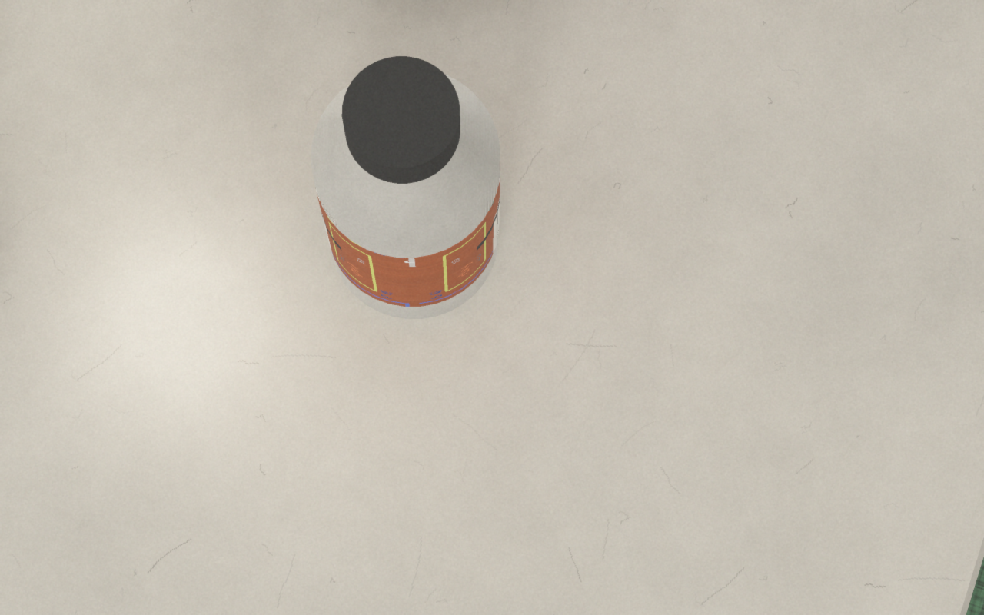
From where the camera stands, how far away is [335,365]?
2.146 feet

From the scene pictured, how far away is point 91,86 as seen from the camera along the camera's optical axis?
67.6cm

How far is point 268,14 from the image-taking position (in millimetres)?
682

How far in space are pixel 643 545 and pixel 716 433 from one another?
4.0cm

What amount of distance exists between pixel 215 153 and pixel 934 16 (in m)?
0.23

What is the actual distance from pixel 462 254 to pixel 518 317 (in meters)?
0.06

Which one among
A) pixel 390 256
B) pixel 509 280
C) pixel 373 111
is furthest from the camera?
pixel 509 280

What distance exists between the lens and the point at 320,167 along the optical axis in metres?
0.58

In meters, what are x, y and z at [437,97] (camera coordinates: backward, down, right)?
(-0.556, -0.053, -0.014)

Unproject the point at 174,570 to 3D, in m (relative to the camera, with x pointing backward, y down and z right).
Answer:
(-0.639, 0.077, -0.093)

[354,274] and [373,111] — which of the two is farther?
[354,274]

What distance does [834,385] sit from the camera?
2.143 feet

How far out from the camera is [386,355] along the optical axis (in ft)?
2.15

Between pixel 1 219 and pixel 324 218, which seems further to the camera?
pixel 1 219

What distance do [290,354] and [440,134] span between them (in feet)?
0.41

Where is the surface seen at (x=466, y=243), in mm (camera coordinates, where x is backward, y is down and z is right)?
(-600, -18, -7)

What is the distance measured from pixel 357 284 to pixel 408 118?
0.10 m

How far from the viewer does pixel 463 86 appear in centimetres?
59.2

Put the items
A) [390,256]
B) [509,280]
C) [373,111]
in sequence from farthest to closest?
[509,280] > [390,256] > [373,111]

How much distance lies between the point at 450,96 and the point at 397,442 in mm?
133

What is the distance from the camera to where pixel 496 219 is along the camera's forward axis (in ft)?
2.04

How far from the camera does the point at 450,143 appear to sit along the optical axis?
55.3 centimetres

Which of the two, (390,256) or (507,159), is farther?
(507,159)
